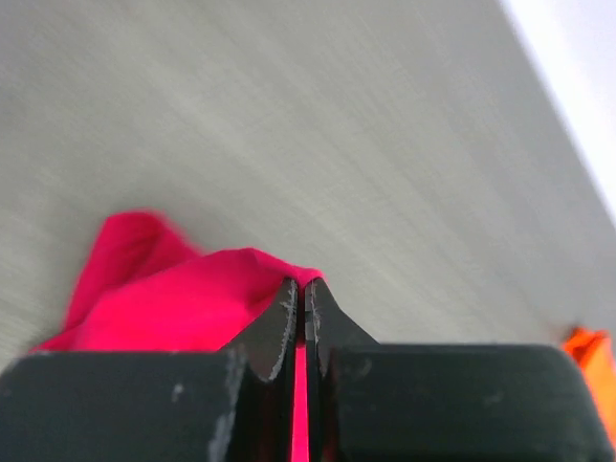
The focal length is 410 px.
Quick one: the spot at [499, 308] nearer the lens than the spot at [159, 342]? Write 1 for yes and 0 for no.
0
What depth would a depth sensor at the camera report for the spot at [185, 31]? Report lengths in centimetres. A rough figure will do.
28 centimeters.
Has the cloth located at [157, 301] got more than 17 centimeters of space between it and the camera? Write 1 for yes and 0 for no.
1
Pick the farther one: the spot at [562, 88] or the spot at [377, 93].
The spot at [562, 88].
